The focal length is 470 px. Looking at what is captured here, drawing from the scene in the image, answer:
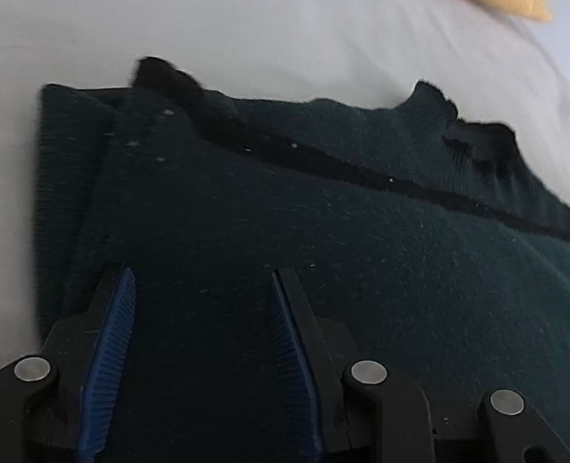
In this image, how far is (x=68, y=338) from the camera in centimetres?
8.5

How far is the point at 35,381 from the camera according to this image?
70 mm

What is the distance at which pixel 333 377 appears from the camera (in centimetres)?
8.5

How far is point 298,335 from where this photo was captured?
0.099 m

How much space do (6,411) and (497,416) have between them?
8.1cm

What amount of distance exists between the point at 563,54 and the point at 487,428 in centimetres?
212.1

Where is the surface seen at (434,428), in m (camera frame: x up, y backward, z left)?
(-0.034, -0.074, -0.026)

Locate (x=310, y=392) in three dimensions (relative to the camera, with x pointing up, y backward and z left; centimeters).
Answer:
(-2.8, -8.1, -0.5)

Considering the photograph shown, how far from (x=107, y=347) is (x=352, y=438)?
0.049m

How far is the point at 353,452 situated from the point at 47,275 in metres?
0.091

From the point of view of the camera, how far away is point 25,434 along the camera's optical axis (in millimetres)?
61

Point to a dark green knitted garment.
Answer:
(366, 249)

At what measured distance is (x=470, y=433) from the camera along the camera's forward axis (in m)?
0.072

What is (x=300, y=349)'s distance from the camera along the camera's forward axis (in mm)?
94

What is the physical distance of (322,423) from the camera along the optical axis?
7.4 cm
